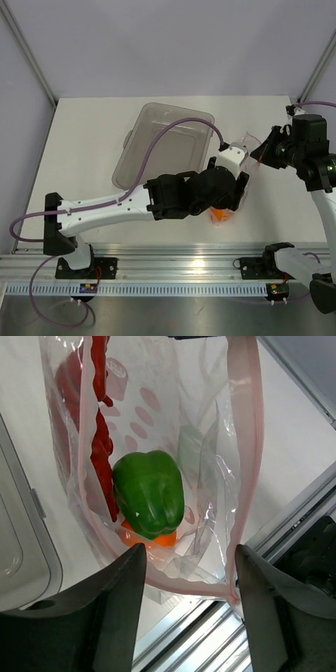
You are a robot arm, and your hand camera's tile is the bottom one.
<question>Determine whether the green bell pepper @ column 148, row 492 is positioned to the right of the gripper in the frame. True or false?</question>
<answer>False</answer>
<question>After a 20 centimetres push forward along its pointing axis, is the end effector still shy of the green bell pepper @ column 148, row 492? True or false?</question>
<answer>False</answer>
